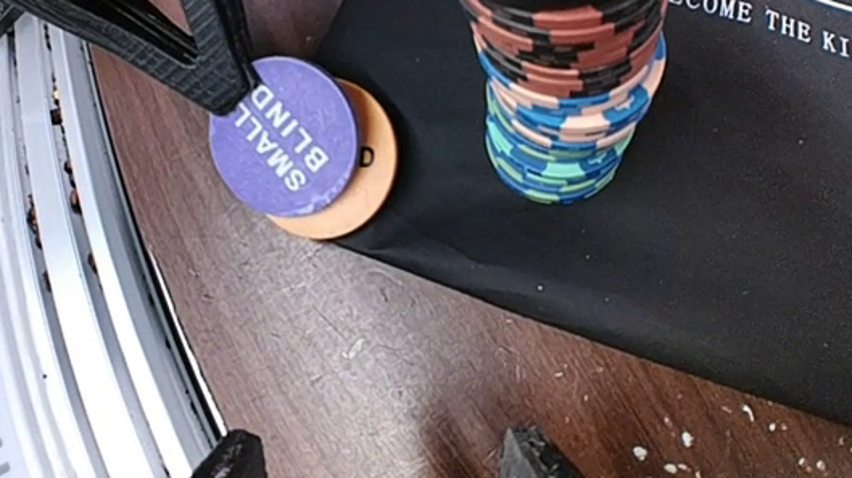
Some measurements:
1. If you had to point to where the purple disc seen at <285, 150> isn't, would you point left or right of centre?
right
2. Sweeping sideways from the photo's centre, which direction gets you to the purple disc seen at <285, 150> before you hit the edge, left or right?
left
